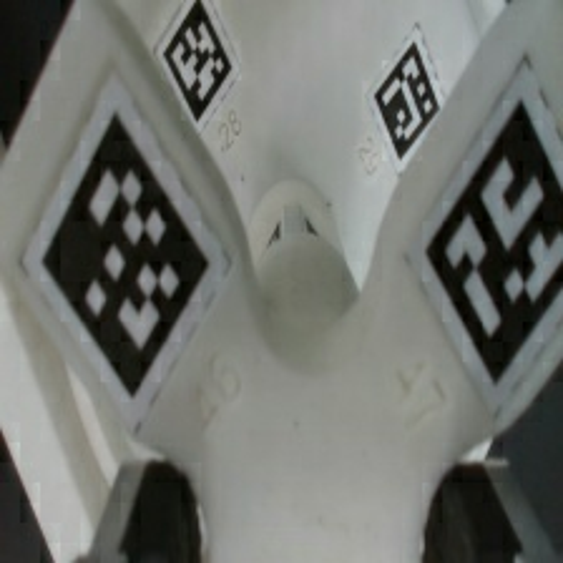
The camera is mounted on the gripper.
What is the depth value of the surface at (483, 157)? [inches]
2.4 inches.

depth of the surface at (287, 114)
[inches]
6.7 inches.

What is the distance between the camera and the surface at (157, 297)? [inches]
2.6 inches.

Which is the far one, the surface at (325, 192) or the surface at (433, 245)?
The surface at (325, 192).

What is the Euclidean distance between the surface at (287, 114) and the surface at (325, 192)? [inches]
1.0 inches.

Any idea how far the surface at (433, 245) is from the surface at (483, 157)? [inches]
0.4 inches.

